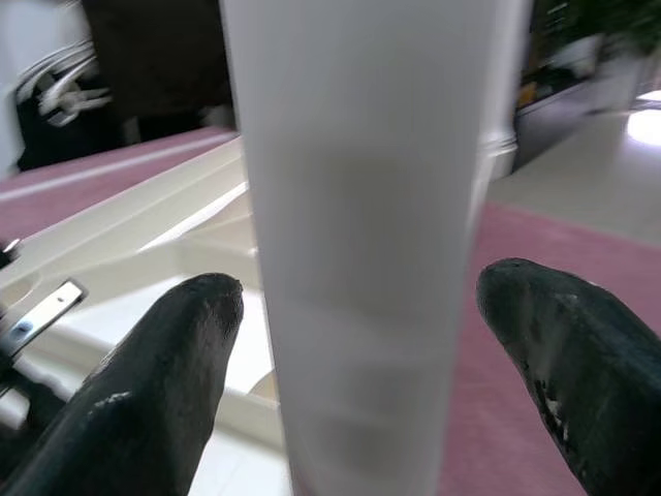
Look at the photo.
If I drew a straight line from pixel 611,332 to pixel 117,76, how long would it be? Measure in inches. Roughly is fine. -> 36
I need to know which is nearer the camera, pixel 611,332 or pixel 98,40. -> pixel 611,332
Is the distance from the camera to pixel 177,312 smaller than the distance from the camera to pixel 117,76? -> Yes
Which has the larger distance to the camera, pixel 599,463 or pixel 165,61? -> pixel 165,61
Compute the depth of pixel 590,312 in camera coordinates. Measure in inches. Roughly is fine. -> 3
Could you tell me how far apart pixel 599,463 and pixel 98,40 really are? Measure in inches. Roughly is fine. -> 37
